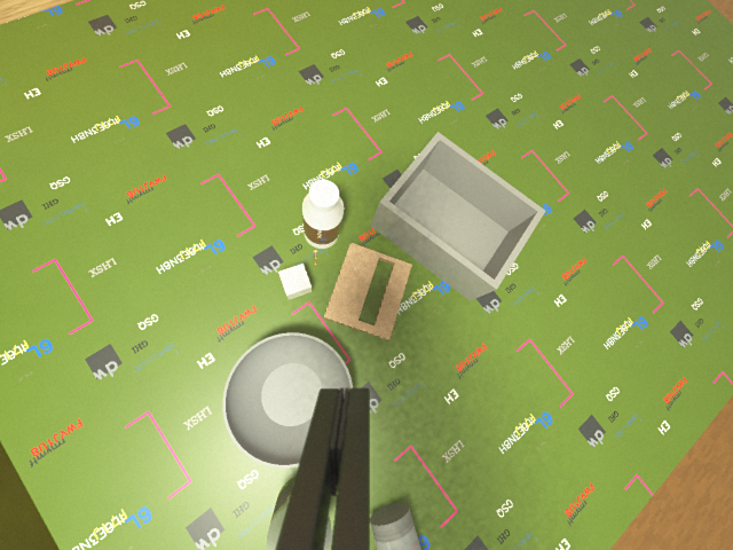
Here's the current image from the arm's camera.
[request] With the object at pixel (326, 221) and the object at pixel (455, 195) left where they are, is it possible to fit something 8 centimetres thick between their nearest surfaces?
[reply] Nope.
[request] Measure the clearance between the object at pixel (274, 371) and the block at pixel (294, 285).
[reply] 5 centimetres.
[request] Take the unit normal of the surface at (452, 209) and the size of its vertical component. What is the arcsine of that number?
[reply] 90°.
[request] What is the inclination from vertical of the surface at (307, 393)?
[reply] 90°.
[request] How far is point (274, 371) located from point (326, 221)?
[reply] 18 centimetres.
